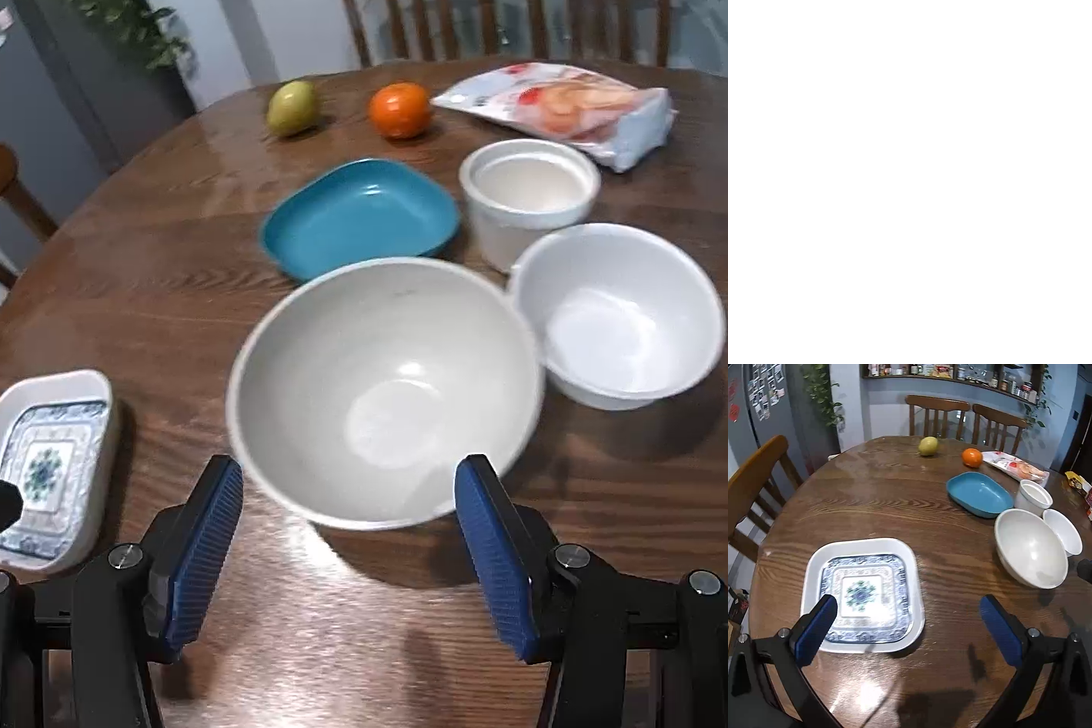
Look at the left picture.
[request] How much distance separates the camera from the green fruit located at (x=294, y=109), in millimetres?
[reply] 446 millimetres
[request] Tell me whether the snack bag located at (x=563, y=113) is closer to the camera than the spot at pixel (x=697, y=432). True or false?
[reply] false
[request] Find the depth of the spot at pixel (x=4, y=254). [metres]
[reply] 1.429 metres
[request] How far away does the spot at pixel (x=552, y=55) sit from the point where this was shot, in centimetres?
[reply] 101.6 centimetres
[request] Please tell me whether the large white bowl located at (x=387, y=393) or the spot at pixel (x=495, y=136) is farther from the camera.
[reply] the spot at pixel (x=495, y=136)
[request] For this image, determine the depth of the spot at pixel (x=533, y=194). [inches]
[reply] 11.6 inches
